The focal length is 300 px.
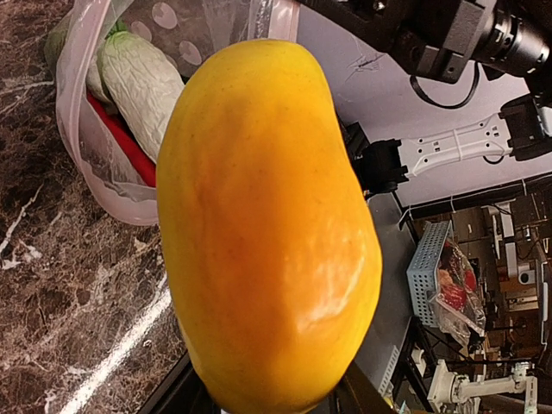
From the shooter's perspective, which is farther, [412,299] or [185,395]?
[412,299]

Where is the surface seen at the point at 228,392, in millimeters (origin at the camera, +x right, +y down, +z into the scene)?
(-10, 45, 62)

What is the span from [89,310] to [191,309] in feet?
0.850

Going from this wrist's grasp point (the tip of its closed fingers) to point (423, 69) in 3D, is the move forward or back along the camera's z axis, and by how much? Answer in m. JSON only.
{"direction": "forward", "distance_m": 0.025}

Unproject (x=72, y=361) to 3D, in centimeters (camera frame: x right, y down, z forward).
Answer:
(-19.4, 15.2, 22.1)

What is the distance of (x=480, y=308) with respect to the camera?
0.645 metres

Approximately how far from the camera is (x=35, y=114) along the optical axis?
0.238 metres

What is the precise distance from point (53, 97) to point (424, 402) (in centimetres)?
112.9

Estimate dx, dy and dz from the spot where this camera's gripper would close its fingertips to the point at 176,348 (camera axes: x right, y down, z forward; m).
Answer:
(-0.107, 0.106, 0.208)

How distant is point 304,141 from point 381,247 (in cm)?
65.3

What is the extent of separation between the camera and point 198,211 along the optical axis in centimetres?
6.3

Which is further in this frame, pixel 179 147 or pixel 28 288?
pixel 28 288

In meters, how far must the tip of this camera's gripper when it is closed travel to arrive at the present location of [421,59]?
0.142

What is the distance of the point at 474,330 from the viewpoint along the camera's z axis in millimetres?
616

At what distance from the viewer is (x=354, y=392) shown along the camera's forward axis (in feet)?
0.219

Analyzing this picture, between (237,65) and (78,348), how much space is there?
0.298 m

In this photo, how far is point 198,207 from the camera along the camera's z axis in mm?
63

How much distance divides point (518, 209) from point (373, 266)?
775 mm

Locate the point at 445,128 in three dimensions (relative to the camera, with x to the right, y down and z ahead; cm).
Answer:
(42.8, -19.2, 61.2)

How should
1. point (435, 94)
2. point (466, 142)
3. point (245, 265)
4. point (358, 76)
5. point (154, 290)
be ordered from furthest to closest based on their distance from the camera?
point (358, 76), point (435, 94), point (466, 142), point (154, 290), point (245, 265)

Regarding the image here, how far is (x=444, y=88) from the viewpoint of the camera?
0.545 metres

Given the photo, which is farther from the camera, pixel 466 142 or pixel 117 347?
pixel 466 142

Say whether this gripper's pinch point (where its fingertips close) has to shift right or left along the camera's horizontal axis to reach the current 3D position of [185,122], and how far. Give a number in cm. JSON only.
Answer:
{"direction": "left", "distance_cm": 2.3}

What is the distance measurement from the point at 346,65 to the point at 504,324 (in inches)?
178.26

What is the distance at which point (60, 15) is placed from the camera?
0.853 feet

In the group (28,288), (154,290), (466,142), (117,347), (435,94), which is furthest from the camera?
(435,94)

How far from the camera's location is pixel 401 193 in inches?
29.98
